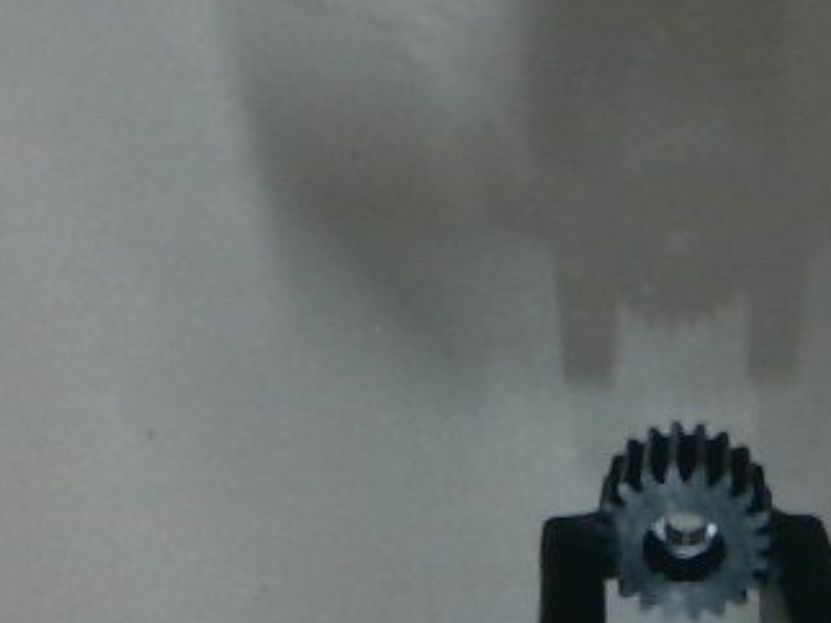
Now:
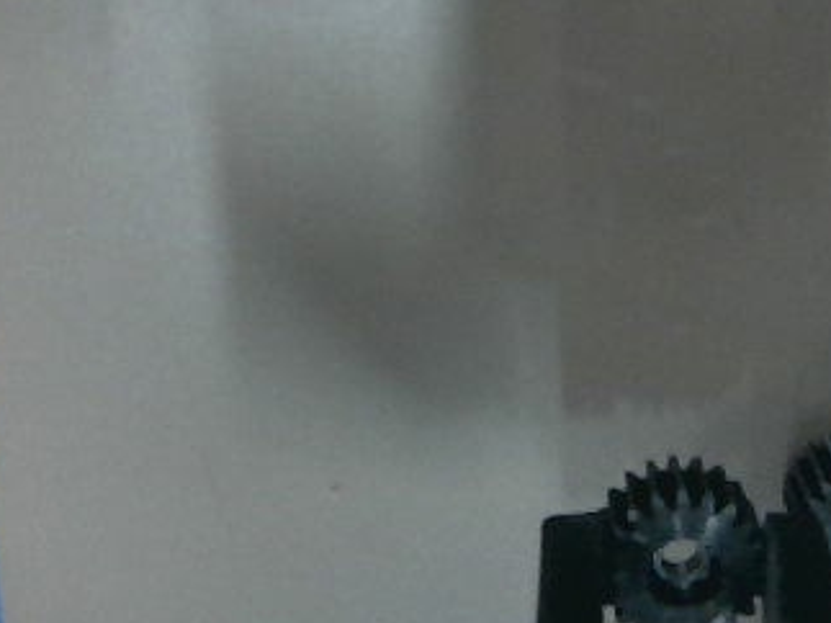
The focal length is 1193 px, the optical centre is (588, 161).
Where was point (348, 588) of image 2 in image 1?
[185, 531]
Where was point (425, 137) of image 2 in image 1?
[156, 81]
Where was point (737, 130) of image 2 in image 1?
[467, 34]
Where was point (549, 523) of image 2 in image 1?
on the gripper
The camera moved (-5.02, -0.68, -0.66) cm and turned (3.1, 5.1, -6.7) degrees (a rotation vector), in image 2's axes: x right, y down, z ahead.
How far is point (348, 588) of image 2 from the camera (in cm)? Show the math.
Match in image 1: (185, 531)
Lens distortion: small
Corrected for the turn = (185, 531) rotated by (-3.1, -5.1, 6.7) degrees = (7, 559)
Parallax in x = 7 - 348 = -341 px
Pixels from centre = 7 - 588 = -581 px
Depth = (focal length · move right - pixels from centre · move ahead) / parallax = (1193 · (-5.02) - (-581) · (-0.66)) / (-341) = (-5988.86 - 383.46) / (-341) = -6372.32 / (-341) = 18.7 cm
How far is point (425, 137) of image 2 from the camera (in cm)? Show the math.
Match in image 1: (156, 81)
Lens distortion: small
Corrected for the turn = (156, 81) rotated by (-3.1, -5.1, 6.7) degrees = (43, 86)
Parallax in x = 43 - 425 = -382 px
Pixels from centre = 43 - 588 = -545 px
Depth = (focal length · move right - pixels from centre · move ahead) / parallax = (1193 · (-5.02) - (-545) · (-0.66)) / (-382) = (-5988.86 - 359.7) / (-382) = -6348.56 / (-382) = 16.6 cm
